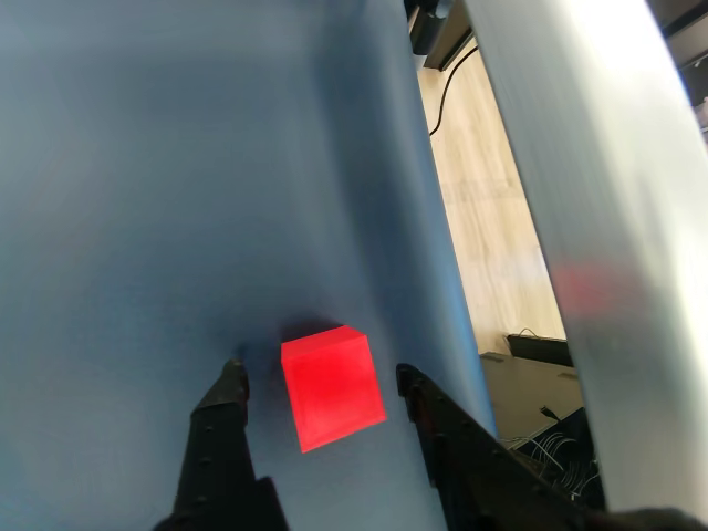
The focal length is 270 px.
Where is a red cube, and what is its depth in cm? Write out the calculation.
Pixel: (328, 365)
Endpoints: (290, 397), (375, 376)
Apparent size = √((375 − 290)² + (397 − 376)²) = 88 px
True size ≈ 3.6 cm
Distance = focal length × true size / apparent size = 270 × 3.6 / 88 = 11.0 cm
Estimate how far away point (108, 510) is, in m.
0.112
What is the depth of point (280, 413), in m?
0.135
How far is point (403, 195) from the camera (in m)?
0.162
